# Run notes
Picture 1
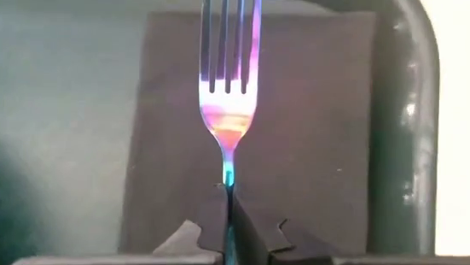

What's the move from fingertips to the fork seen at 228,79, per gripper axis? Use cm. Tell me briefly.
Move the gripper 0.2cm to the left, 4.4cm up and 1.6cm forward.
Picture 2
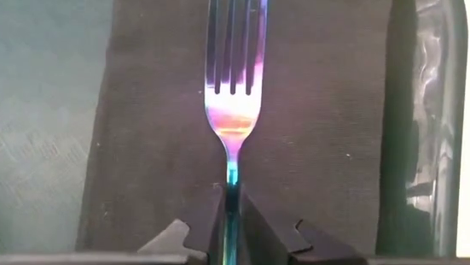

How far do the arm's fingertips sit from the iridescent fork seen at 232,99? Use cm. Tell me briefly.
My estimate: 4.0cm.
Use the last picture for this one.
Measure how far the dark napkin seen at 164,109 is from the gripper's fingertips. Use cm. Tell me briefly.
About 4.5cm from the dark napkin seen at 164,109.
